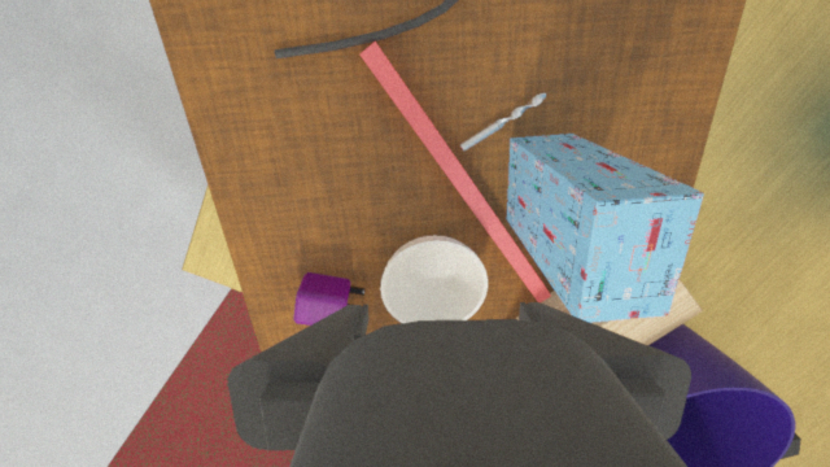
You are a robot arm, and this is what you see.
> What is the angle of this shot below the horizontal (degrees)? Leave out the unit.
64
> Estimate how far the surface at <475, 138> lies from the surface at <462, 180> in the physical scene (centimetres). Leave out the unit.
3.7
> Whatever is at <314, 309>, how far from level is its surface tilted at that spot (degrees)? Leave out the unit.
0
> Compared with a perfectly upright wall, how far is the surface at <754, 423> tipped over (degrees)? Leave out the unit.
3
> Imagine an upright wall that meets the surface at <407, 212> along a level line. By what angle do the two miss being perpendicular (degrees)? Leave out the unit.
0
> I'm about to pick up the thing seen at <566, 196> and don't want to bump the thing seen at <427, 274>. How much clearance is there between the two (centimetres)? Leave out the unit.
3.9
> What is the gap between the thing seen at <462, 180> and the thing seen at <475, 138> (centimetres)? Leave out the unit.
0.8
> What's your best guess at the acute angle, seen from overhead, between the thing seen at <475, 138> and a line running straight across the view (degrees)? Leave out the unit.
33
